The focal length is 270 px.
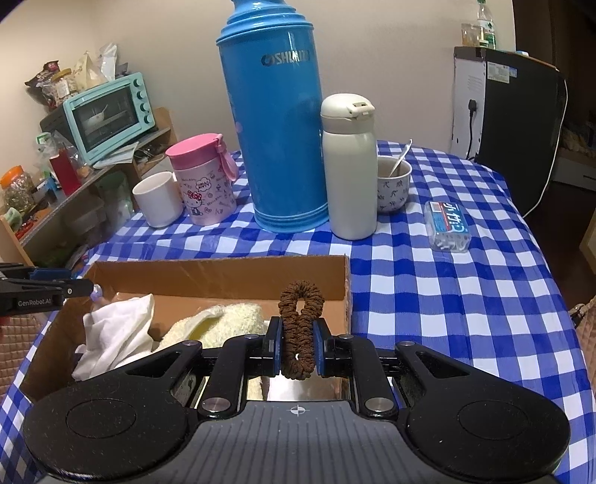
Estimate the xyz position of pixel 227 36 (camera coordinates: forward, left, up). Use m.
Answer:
(0.244, 0.082, 0.262)

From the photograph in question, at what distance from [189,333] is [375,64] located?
1.023 m

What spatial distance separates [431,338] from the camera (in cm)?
24.5

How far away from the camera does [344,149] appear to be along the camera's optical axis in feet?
0.969

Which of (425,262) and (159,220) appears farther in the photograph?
(159,220)

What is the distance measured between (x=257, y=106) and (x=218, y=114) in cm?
91.5

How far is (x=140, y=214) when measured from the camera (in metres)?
0.543

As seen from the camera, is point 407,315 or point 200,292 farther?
point 200,292

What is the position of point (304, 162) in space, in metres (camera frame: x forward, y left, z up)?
(0.351, -0.010, 0.125)

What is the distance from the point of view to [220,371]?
0.234 feet

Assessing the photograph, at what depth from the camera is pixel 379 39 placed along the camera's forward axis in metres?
0.717

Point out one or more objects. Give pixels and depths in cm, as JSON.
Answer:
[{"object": "white cloth", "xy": [116, 331], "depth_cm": 22.9}]

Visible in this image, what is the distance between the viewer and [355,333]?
0.868 feet

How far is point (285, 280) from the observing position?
28.3 cm

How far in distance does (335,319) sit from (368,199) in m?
0.159

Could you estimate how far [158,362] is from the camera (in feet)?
0.251

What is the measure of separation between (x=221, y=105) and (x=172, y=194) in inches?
30.60

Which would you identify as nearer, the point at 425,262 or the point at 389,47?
the point at 425,262
